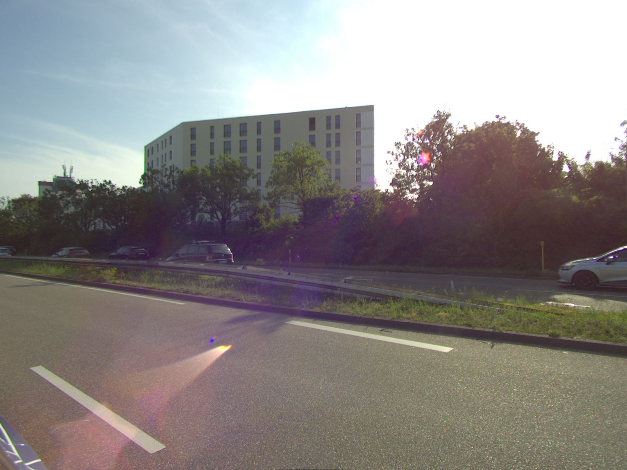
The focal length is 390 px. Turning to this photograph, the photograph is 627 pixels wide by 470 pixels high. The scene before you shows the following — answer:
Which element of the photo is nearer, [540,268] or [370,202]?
[540,268]

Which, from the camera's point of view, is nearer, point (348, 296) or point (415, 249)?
point (348, 296)

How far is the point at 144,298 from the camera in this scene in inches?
426

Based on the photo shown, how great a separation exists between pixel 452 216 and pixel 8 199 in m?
83.2

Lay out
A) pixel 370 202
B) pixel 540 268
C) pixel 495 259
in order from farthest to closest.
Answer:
pixel 370 202 → pixel 495 259 → pixel 540 268

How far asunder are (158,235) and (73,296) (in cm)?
3524

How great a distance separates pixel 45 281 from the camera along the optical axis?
17.0 meters

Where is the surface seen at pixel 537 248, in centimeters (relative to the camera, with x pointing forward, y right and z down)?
(1826, 1042, 62)

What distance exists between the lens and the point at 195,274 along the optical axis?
12875mm

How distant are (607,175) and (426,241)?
32.2 ft

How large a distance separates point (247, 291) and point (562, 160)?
20893 millimetres

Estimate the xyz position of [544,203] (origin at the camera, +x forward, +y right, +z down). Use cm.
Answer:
(1856, 1094, -145)

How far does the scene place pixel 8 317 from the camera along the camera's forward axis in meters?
8.15

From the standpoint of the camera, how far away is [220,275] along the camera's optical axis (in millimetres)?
12061

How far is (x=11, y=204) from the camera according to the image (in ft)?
231

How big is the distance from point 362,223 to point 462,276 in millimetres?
8922

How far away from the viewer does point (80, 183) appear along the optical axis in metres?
53.0

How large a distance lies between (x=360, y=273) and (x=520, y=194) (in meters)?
9.09

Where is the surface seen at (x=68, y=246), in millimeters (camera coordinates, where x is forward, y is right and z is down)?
(59198, -37227, 1623)

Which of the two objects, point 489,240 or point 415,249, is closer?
point 489,240

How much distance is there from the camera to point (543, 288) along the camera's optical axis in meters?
13.5

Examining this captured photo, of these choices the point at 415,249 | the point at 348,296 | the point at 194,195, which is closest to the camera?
the point at 348,296

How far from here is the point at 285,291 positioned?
1018 cm
